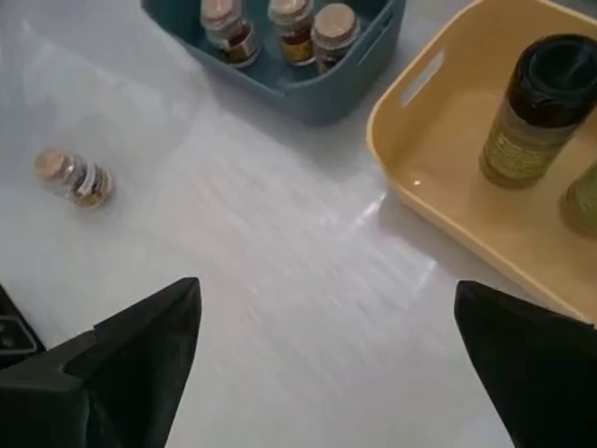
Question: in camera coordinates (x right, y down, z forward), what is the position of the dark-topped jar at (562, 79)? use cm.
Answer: (13.4, -7.2, 19.6)

